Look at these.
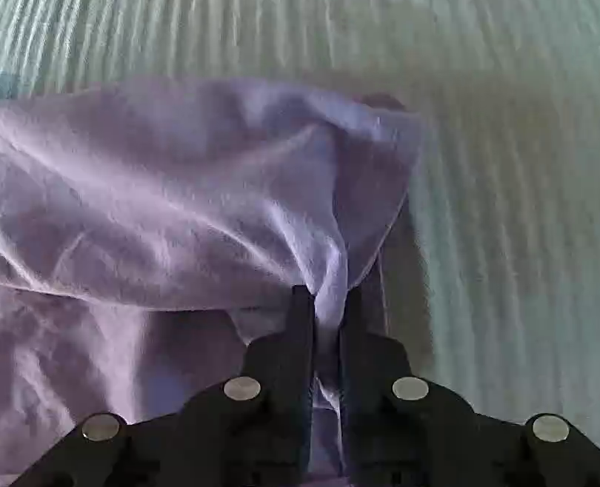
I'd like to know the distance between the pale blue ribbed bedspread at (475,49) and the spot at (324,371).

roughly 11.5 cm

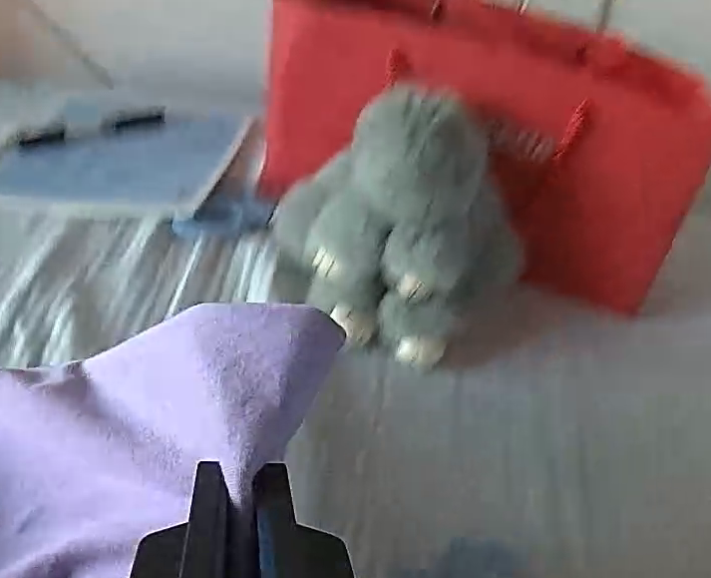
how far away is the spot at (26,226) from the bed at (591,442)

roughly 37.7 cm

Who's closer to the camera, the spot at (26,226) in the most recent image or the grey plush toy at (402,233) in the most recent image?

the grey plush toy at (402,233) in the most recent image

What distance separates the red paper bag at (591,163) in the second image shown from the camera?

roughly 32.8 cm

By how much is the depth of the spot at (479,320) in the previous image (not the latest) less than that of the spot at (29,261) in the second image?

22.3 cm

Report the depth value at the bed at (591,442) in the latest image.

roughly 30.5 cm

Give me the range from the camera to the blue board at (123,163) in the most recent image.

roughly 43.5 cm

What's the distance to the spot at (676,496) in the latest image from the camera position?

roughly 28.4 cm

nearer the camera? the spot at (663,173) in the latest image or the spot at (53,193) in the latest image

the spot at (663,173) in the latest image

